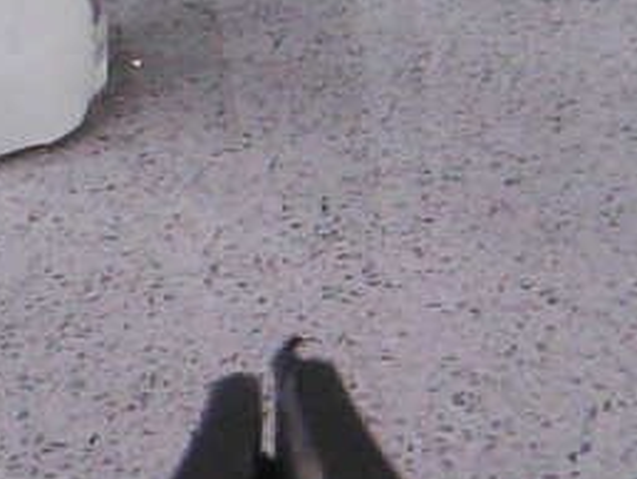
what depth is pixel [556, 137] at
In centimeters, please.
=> 35.5cm
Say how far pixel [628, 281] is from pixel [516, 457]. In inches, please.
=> 2.5in
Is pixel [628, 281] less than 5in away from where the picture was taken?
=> No
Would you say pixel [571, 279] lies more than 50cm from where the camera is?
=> No
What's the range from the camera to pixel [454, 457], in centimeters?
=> 27.3cm
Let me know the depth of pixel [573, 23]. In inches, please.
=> 15.8in
